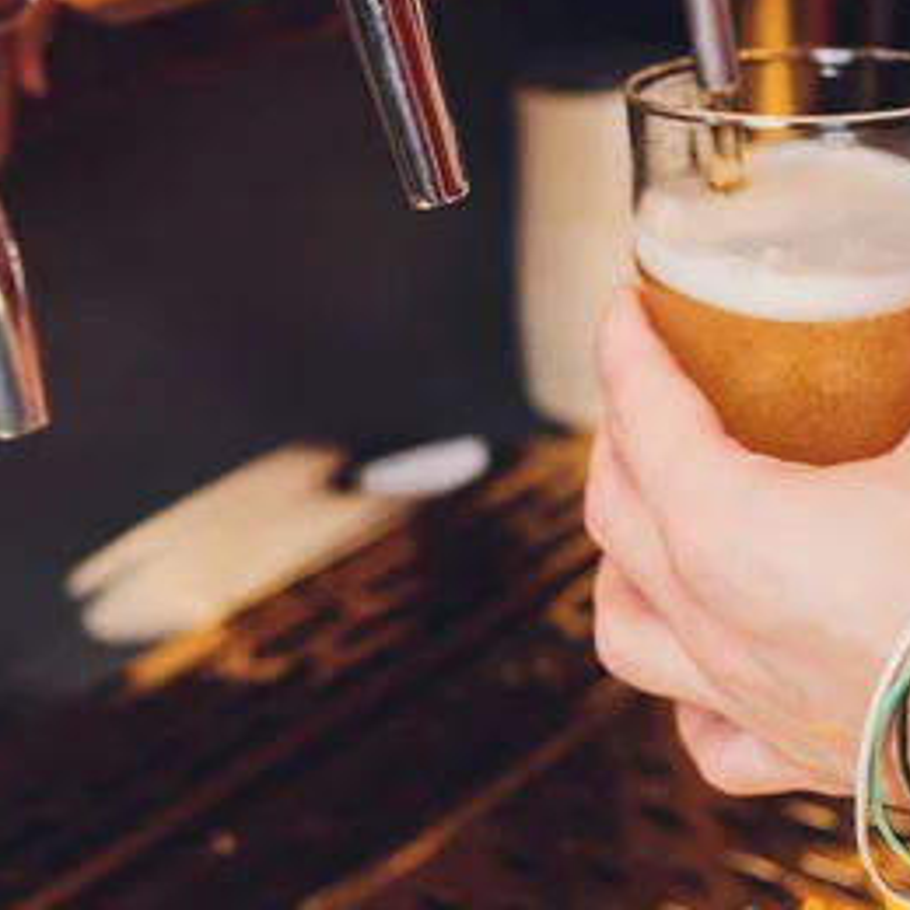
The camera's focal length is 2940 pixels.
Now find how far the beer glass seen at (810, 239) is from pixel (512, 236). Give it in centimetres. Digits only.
20.7
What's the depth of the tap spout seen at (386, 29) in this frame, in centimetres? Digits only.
59.8
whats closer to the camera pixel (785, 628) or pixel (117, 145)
pixel (785, 628)
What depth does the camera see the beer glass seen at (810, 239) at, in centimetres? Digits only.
71.0
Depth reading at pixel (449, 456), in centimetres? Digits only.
89.3
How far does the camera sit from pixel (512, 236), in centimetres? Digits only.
90.0
